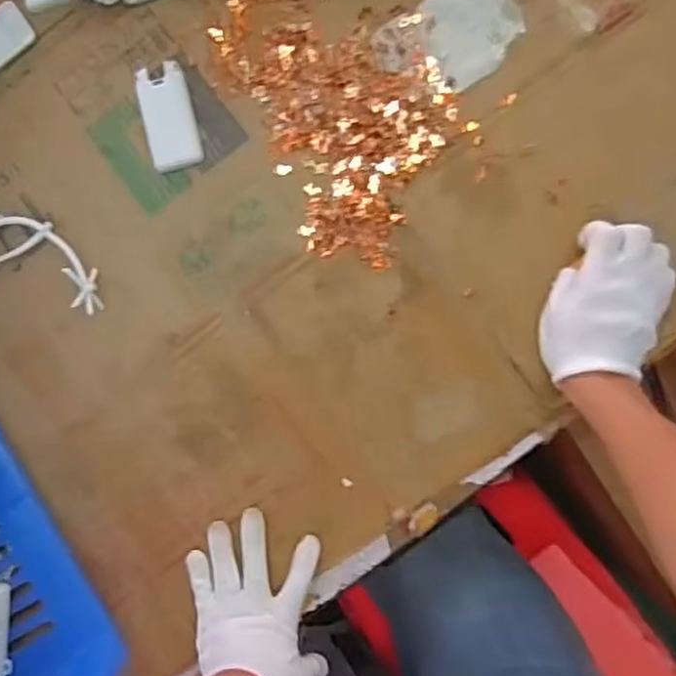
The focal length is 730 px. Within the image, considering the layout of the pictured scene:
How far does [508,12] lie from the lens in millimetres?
639

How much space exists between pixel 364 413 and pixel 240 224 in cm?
19.4

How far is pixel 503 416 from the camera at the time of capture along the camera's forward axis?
25.49 inches

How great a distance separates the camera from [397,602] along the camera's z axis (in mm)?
732

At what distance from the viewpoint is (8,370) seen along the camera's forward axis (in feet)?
2.033

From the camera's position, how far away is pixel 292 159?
2.064 feet

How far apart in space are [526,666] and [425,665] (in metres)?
0.085

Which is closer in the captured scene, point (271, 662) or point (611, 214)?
point (271, 662)

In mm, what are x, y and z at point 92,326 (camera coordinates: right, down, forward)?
(-222, -10, 629)

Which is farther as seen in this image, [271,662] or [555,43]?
[555,43]

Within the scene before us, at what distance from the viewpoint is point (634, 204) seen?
0.655 meters

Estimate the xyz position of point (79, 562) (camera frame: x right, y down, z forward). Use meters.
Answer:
(-0.229, 0.199, 0.618)

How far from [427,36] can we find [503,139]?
4.19 inches

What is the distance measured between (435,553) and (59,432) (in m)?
0.362

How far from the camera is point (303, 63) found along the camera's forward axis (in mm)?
626

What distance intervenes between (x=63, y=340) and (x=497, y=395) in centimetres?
37.8

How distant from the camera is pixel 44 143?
2.023 ft

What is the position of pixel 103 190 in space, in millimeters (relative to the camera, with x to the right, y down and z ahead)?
(-208, -130, 618)

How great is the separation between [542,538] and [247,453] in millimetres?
506

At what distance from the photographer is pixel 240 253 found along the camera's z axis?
0.629 m

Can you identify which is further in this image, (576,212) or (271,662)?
(576,212)
